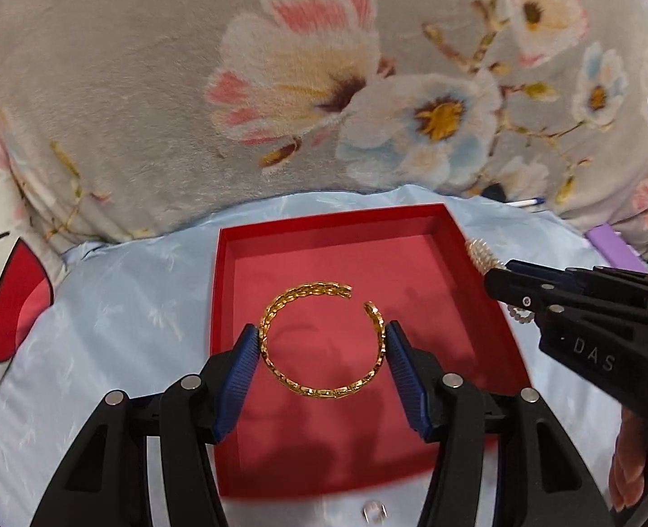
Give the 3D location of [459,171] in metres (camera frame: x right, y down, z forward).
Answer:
(0.199, -0.134, 0.357)

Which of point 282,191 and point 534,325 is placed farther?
point 282,191

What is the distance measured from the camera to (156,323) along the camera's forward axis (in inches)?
9.90

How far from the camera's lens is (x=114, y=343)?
0.749 ft

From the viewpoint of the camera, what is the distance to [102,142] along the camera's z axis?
0.22 meters

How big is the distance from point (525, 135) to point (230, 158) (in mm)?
412

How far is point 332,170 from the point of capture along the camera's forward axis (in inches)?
13.32

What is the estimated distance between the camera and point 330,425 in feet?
0.65

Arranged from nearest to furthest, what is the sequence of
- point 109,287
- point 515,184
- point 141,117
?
point 141,117 → point 109,287 → point 515,184

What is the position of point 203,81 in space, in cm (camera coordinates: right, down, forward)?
(-11.8, -17.7, 20.9)

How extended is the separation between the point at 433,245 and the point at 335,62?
0.750 feet

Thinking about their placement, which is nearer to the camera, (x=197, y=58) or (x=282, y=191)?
(x=197, y=58)

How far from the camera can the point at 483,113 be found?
271 millimetres

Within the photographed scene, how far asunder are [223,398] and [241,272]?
0.23m

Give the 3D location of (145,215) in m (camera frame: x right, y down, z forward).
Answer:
(-0.251, -0.066, 0.329)

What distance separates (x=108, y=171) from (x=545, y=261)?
0.59 metres

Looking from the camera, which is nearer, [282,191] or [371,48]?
[371,48]

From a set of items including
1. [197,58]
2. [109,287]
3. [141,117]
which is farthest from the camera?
[109,287]

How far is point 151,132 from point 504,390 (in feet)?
1.45

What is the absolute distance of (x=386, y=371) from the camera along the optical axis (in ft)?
0.74

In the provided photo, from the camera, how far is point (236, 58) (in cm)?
19.7

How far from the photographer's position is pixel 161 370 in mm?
221

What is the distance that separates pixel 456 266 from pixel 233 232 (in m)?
0.23
